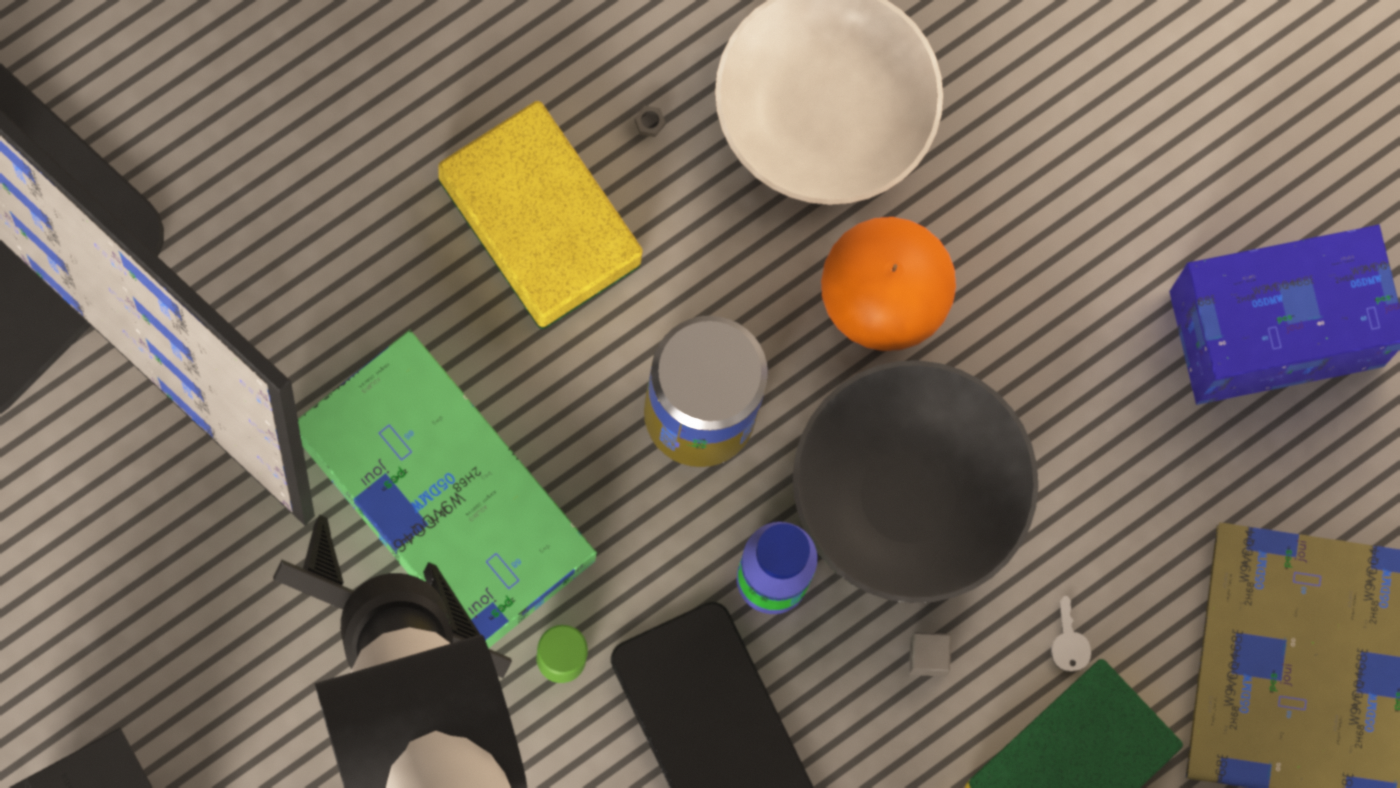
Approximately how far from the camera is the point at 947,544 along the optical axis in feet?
9.271

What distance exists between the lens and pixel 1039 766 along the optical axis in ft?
9.116

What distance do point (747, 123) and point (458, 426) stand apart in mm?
256

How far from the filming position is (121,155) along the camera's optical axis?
9.366ft

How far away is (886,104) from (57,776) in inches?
26.15

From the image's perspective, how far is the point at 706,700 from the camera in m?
2.798

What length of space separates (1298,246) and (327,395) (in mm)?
571

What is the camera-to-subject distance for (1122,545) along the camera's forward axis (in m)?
2.836

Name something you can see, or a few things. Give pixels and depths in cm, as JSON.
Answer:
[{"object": "box", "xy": [444, 487], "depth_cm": 278.8}, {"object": "cylinder", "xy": [562, 653], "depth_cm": 277.1}]

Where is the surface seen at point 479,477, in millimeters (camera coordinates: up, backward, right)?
(-48, -2790, -128)

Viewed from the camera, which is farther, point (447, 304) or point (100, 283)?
point (447, 304)

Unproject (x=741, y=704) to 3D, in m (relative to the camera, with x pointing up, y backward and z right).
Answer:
(-0.180, -2.798, 0.024)

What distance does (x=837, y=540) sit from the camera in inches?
110.70

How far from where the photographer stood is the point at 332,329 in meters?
2.840

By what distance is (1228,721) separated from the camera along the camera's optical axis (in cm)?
280.8

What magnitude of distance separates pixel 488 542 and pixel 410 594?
322mm
